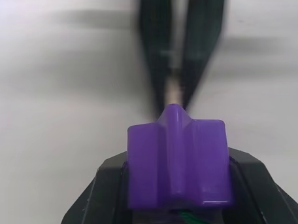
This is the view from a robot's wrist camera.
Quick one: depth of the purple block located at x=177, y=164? 6.9cm.
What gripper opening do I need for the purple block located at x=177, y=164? I'd say 3.0cm.
